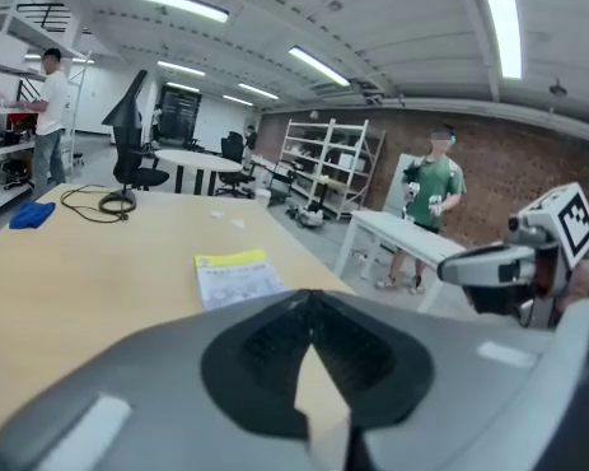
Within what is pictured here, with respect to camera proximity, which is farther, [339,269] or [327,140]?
[327,140]

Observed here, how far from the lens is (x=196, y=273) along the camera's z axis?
422mm

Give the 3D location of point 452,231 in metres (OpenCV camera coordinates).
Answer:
(2.254, 0.025, 2.297)

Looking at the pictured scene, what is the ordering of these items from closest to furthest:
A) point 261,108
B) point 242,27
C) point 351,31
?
1. point 351,31
2. point 242,27
3. point 261,108

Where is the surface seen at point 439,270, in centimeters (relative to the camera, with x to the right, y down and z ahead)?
(13.9, 3.9, 16.2)

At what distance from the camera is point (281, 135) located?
5.178 meters

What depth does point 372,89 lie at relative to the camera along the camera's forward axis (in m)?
2.705

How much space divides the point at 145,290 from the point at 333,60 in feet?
11.792

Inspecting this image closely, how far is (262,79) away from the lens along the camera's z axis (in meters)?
3.876

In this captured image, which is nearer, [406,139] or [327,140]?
[406,139]

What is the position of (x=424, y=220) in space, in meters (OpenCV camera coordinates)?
(1.108, -0.090, 1.452)

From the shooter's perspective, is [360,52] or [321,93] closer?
[360,52]

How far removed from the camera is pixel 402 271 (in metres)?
2.220

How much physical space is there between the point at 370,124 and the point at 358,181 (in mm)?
1223

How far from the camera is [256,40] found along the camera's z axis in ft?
6.903

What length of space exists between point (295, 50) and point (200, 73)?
10.495 feet

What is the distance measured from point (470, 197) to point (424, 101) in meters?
1.563

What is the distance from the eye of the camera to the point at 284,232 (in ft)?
2.501

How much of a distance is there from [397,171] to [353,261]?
1445 mm

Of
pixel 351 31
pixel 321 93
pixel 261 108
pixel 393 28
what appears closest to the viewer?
pixel 393 28

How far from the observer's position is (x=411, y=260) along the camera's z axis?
2.572m

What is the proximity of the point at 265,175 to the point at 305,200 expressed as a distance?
1.407 metres

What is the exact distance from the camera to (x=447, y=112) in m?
2.056
